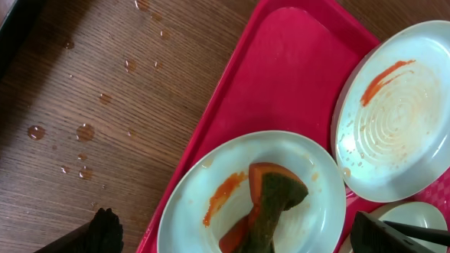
Prompt: Say whether I should move up or down, in my camera's view, to point at the tray located at (304, 44).
Response: up

Prompt: Say whether I should move up or down, in my camera's view, to point at the plate located at (308, 231).
Response: down

Prompt: how much further does the gripper need to advance to be level with the tray located at (304, 44)
Report lengths in cm.
Response: 16.6

Prompt: The plate located at (308, 231) on the left side of the tool?
Response: no

Prompt: The tray located at (304, 44) is on the left or the right of the end effector?
Response: right

